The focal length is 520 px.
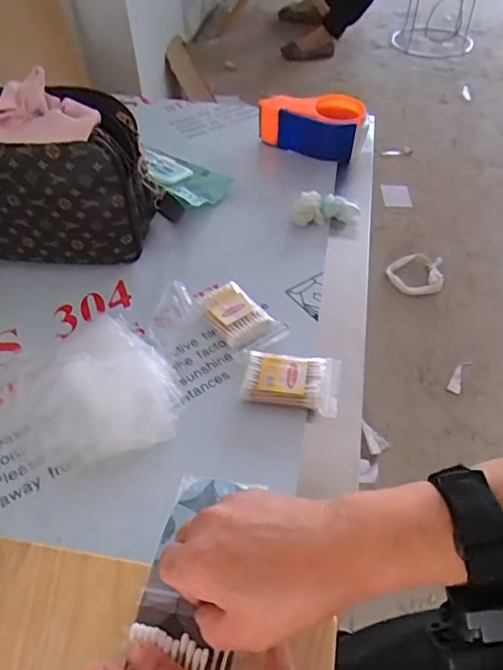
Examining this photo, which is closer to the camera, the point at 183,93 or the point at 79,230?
the point at 79,230

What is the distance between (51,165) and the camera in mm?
506

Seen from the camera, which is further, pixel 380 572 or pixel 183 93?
pixel 183 93

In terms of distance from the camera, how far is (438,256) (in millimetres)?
1345

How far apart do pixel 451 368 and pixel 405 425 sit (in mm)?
211

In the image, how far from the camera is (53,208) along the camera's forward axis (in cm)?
53.7

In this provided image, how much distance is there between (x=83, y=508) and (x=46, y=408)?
10.1cm

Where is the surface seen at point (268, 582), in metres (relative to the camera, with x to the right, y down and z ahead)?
(0.009, 0.125, 0.258)

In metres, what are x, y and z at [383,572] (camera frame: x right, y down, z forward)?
(0.065, 0.118, 0.254)

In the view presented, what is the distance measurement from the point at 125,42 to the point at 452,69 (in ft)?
5.315

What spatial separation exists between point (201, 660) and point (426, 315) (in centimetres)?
105.4

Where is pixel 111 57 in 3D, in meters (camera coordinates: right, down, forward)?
(-0.376, -0.747, 1.396)

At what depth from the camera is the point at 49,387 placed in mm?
479

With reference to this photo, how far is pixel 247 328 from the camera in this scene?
53.0cm

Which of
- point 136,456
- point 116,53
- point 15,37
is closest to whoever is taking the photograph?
point 136,456

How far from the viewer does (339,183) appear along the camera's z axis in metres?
0.816

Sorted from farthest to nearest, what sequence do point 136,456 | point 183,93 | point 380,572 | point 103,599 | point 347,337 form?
point 183,93 > point 347,337 > point 136,456 > point 103,599 > point 380,572

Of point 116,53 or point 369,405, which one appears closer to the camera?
point 369,405

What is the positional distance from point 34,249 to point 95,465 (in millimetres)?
279

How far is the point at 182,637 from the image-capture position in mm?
305

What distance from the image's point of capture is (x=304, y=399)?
473 millimetres

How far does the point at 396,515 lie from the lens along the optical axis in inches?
10.29

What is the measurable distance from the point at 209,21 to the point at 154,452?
2.324 m
